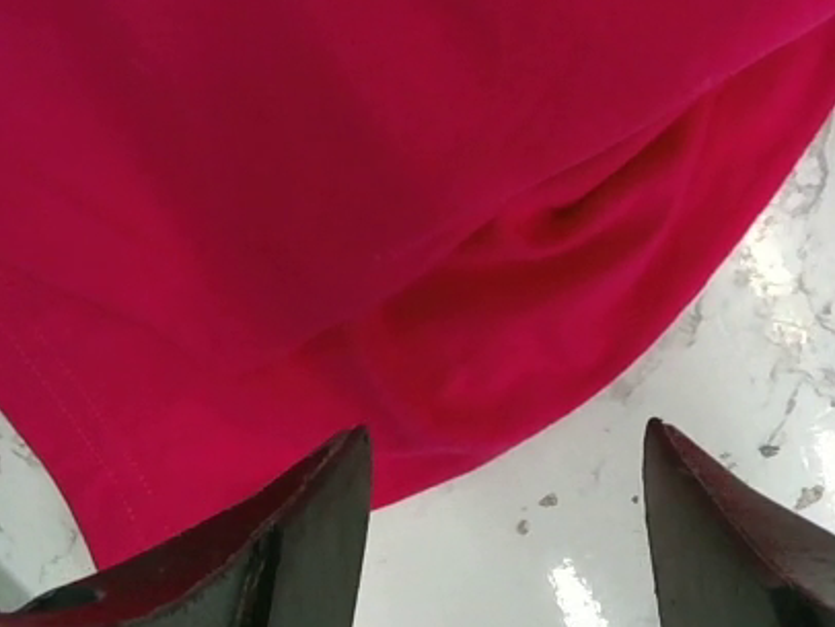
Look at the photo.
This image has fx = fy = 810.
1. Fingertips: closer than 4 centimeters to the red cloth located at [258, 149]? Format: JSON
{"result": false}
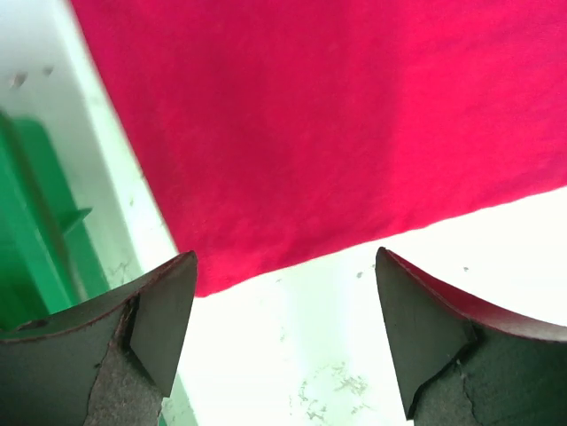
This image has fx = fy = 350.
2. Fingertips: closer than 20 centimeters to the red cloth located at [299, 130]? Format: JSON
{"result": true}
